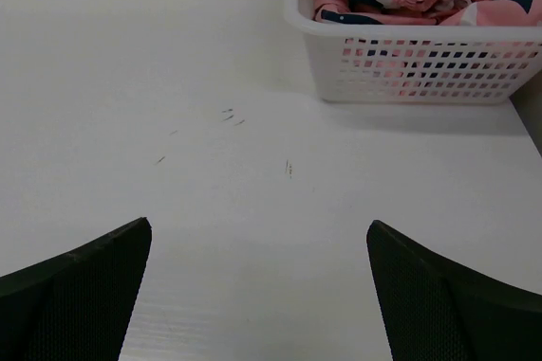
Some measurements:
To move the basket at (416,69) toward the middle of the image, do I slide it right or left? left
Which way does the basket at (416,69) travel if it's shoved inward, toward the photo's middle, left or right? left
